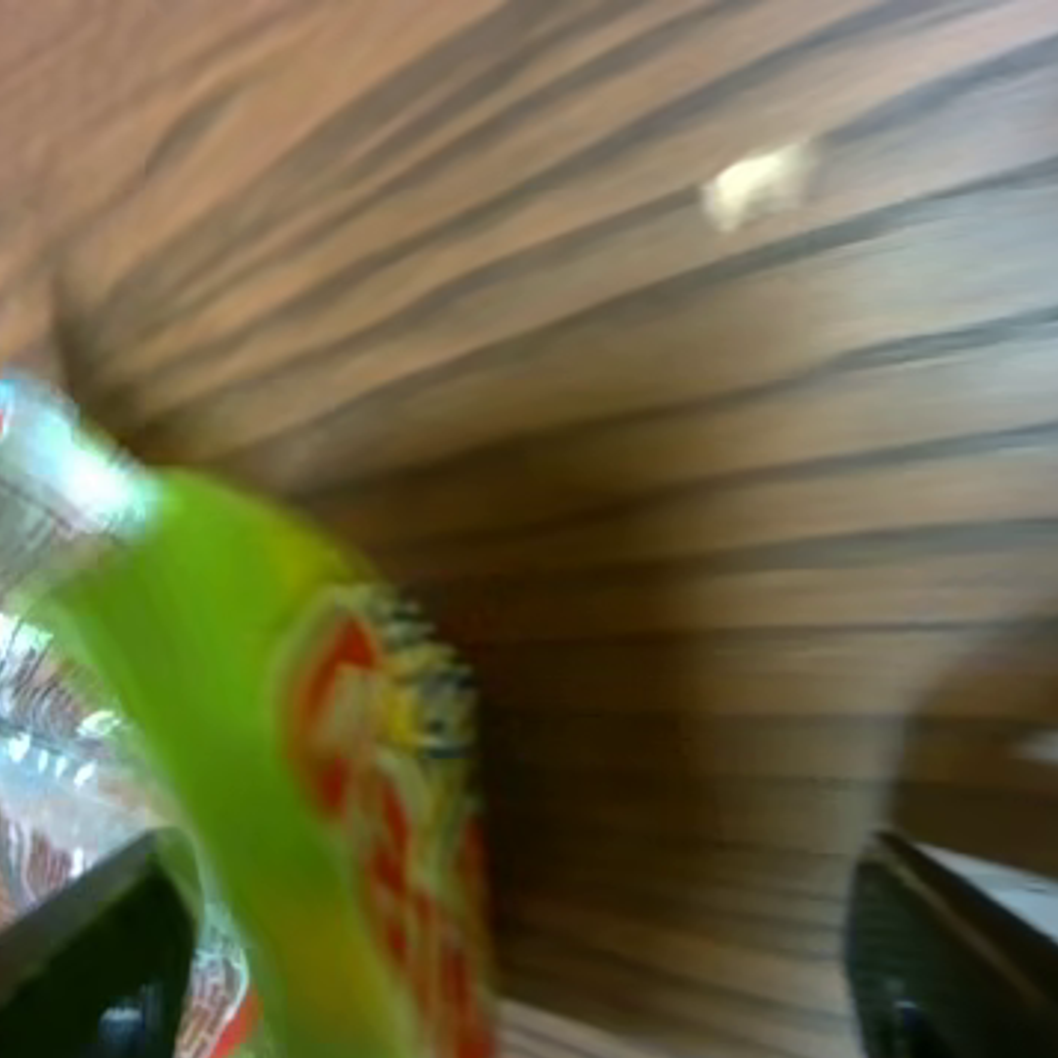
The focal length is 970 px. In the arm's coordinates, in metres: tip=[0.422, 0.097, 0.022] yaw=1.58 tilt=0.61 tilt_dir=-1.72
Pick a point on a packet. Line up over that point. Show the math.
Packet: at (191, 680)
Going straight down, the gripper lands at: (657, 743)
Offset right in the image ≈ -0.031 m
Offset up in the image ≈ 0.018 m
Image right, in the arm's axes = (cos(yaw), sin(yaw)) = (cos(1.58), sin(1.58)) = (-0.009, 1.000)
Image up, in the arm's axes = (-sin(yaw), cos(yaw)) = (-1.000, -0.009)
Move = offset right × image right + offset up × image up = -0.031 × (-0.009, 1.000) + 0.018 × (-1.000, -0.009) = (-0.018, -0.031) m
New position = tip + move = (0.422, 0.097) + (-0.018, -0.031) = (0.404, 0.066) m
Length of the move = √((-0.018)² + (-0.031)²) = 0.036 m
Lined up before the move (within 0.02 m)? 0.036 ≥ 0.02, so no
